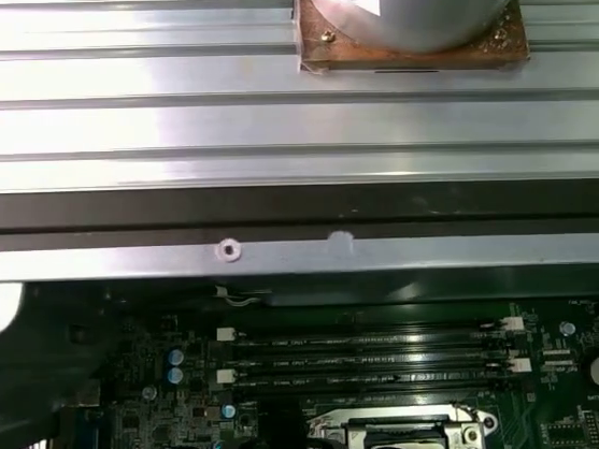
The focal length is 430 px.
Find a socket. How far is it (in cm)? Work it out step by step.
Location: (395, 426)
Endpoints: (309, 420), (485, 445)
Size in pixels = √((485 - 309)² + (445 - 420)²) = 178 px
Actual size ≈ 8.9 cm
Distance = focal length · actual size / size in pixels = 430 · 8.9 / 178 = 21.5 cm
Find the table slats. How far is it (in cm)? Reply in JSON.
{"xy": [127, 107], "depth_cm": 28.5}
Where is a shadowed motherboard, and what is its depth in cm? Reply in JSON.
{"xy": [159, 419], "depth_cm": 21.8}
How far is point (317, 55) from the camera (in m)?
0.287
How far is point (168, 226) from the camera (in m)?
0.088
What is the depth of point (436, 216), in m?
0.088
